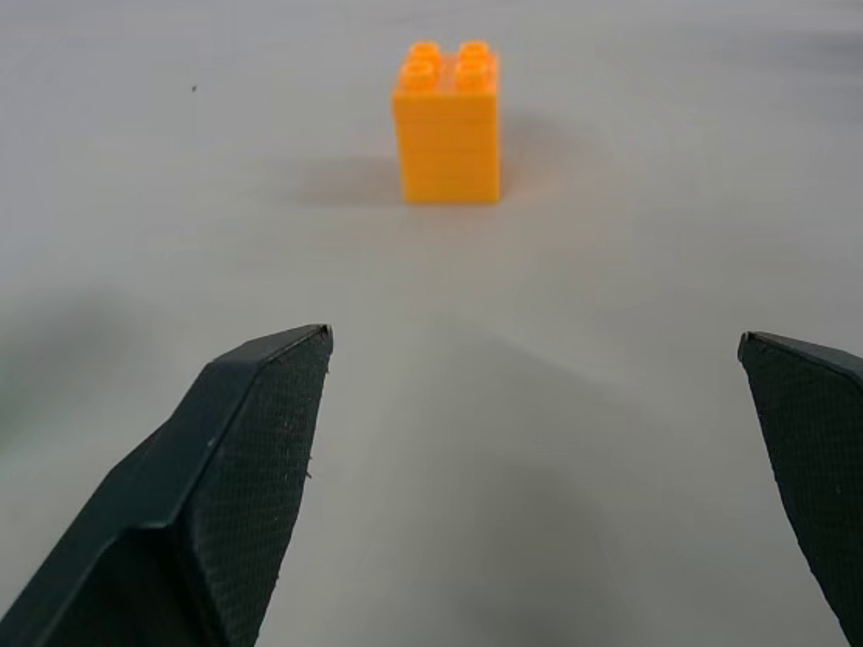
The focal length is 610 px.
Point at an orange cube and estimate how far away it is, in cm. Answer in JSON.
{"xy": [445, 96], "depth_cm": 19.1}
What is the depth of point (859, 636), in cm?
6.9
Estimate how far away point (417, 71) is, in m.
0.197
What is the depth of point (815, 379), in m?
0.082
